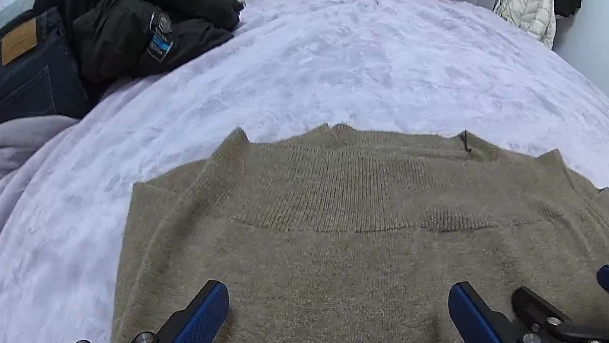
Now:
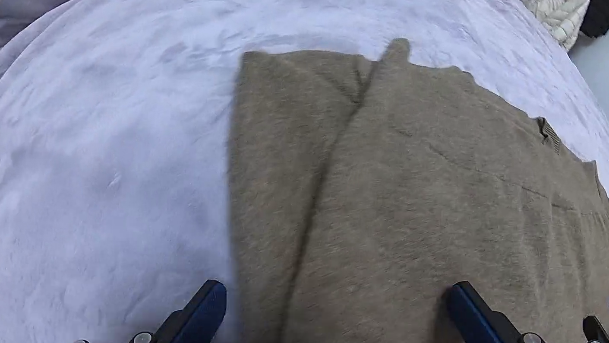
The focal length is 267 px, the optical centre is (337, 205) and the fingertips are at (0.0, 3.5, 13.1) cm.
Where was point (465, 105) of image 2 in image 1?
[311, 162]
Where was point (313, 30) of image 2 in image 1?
[197, 141]
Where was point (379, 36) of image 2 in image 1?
[255, 124]
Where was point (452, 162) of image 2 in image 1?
[263, 228]
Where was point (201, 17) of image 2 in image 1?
[133, 148]
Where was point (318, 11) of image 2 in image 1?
[209, 119]
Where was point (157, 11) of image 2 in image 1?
[109, 147]
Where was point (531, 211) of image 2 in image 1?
[368, 255]
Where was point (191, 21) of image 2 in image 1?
[126, 153]
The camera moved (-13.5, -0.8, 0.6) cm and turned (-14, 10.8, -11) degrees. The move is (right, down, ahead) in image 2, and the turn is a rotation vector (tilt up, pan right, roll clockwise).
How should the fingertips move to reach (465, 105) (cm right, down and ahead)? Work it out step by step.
Same point in image 1: (311, 162)
Lens distortion: too large to triangulate
Depth by eye: about 17.2 cm
Right of the camera: about 9.5 cm
Down from the camera: about -7.5 cm
From the fingertips = (right, down, depth) - fingertips = (9.5, -7.5, 17.2) - (0.0, 3.5, 13.1) = (9.5, -11.0, 4.1) cm
If I closed now, would that point be between the fingertips? no
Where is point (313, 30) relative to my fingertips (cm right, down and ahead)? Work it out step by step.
Same point in image 1: (197, 141)
Lens distortion: too large to triangulate
Depth by eye: about 17.1 cm
Right of the camera: about -1.8 cm
Down from the camera: about -13.4 cm
From the fingertips = (right, down, depth) - fingertips = (-1.8, -13.4, 17.1) - (0.0, 3.5, 13.1) = (-1.8, -16.9, 4.0) cm
If I closed now, would that point be between the fingertips? no
